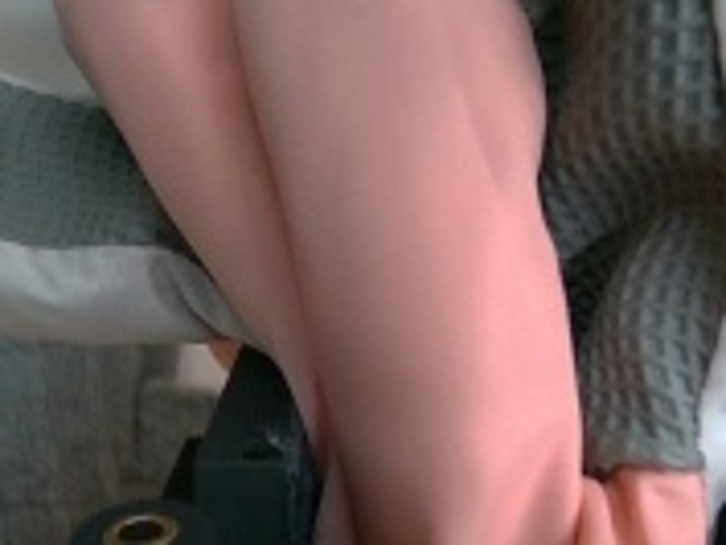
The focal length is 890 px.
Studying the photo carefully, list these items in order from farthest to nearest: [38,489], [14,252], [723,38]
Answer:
[38,489]
[14,252]
[723,38]

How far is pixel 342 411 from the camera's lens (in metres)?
0.073

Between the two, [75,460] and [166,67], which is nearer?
[166,67]

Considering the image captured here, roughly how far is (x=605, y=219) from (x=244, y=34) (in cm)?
3.3

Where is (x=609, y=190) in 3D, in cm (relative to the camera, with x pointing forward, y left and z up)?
(7.2, -2.0, 0.7)

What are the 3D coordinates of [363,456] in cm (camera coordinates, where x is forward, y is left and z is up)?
(7.3, 0.0, -1.5)

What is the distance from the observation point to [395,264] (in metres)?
0.069

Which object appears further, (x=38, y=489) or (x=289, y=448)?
(x=38, y=489)

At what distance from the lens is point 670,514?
0.069 metres

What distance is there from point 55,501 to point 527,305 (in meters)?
0.175

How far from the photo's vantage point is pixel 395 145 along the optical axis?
6.8 cm

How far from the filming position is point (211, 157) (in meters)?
0.078

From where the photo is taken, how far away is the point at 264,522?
0.244 ft

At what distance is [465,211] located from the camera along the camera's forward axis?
6.8cm

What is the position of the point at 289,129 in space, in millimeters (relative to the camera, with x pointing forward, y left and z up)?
(71, 6, 11)

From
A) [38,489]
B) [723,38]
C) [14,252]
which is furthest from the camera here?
[38,489]

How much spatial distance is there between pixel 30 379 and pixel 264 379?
0.501 feet

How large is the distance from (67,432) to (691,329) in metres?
0.182

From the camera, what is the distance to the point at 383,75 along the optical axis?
0.068 m

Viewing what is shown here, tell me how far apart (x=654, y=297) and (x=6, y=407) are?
0.185 meters

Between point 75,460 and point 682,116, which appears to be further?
point 75,460

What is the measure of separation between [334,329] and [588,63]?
29 mm

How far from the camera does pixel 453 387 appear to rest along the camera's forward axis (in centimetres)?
6.8
